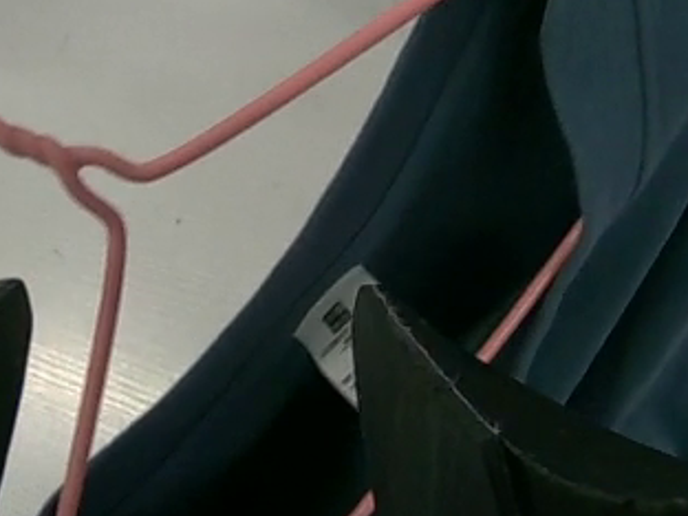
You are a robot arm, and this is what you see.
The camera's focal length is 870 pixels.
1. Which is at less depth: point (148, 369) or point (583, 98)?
Point (583, 98).
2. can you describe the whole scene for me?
a dark blue piece of clothing lies on a light, slightly shiny surface, along with a pink wire hanger that goes partly inside it. a small pale label shows on the inside of the fabric. dark gripper fingers poke in from the left and the bottom of the view.
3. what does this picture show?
a close-up of a dark blue garment with a pink hanger on a pale surface, with dark gripper fingers in view.
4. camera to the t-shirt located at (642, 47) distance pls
7.8 in.
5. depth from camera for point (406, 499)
4.4 in.
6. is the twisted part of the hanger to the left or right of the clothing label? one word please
left
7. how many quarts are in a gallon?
four quarts
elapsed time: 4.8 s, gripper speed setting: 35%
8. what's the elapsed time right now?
the elapsed time is 4.8 s.
